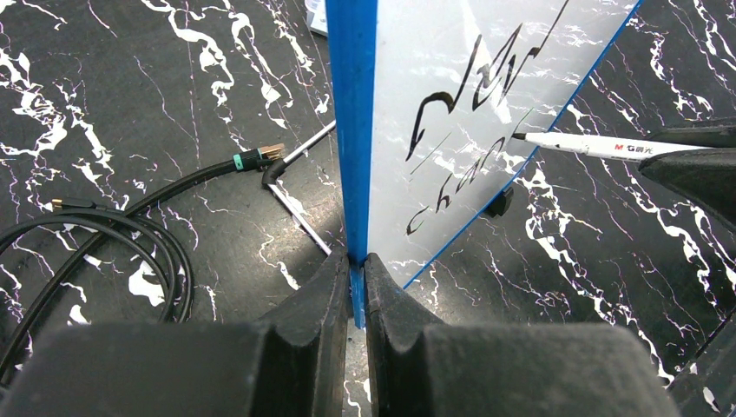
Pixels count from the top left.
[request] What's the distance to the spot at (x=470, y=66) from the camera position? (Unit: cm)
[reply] 8.9
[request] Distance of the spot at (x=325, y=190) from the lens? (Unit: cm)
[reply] 33.1
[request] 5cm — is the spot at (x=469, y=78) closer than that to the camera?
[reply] No.
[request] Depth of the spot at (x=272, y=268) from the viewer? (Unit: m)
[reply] 0.307
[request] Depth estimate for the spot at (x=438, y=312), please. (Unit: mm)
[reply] 331
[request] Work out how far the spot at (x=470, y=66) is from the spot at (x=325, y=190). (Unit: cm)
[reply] 24.9
